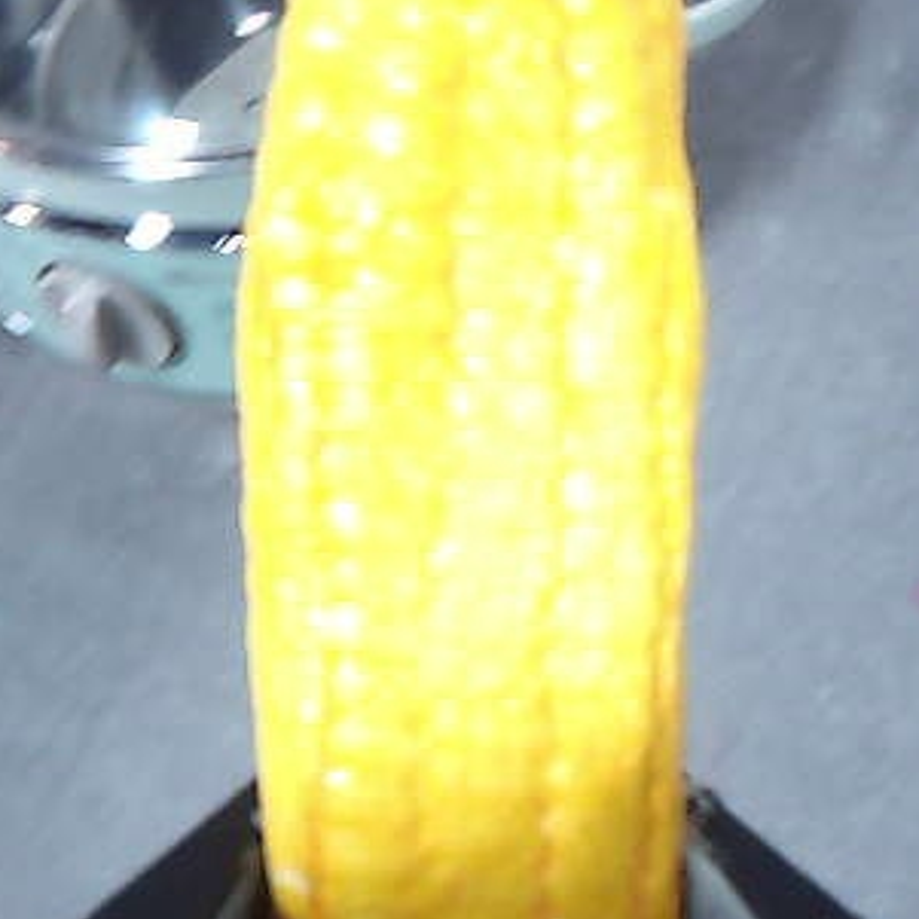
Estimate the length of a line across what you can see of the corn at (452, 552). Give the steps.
Physical size ≈ 3.2 cm
Edge pixels: (245, 552), (688, 552)
Size in pixels = 688 - 245 = 443 px
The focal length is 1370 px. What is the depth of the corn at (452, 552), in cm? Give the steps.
Depth = focal length × physical size / size in pixels = 1370 × 3.2 / 443 = 9.9 cm
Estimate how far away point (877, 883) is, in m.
0.373
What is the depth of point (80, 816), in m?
0.407
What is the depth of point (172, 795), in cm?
40.7
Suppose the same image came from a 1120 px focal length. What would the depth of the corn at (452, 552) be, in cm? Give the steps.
Depth = focal length × physical size / size in pixels = 1120 × 3.2 / 443 = 8.1 cm
